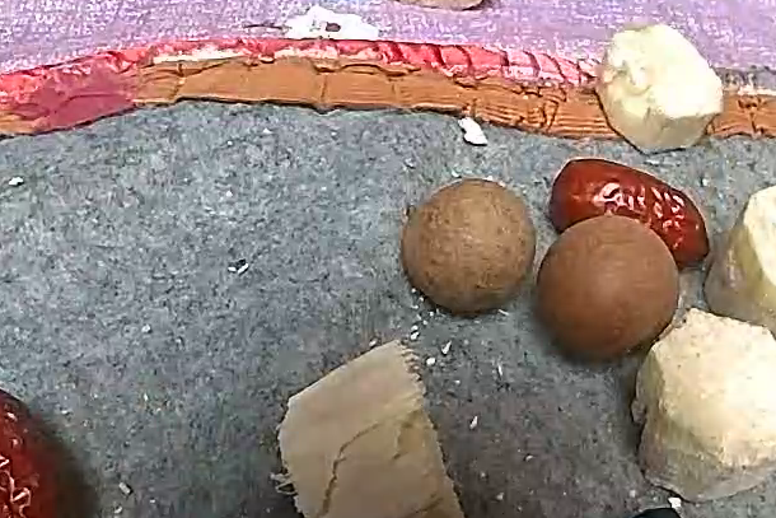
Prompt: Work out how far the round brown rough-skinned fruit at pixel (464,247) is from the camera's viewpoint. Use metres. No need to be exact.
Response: Roughly 0.12 metres.

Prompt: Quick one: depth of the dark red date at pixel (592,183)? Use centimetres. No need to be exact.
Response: Looks like 13 centimetres.

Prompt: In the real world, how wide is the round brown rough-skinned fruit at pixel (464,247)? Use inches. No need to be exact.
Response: About 1 inch, judging by the image.

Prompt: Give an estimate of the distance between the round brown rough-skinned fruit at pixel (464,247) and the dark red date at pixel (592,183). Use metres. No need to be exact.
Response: 0.03 metres or so.

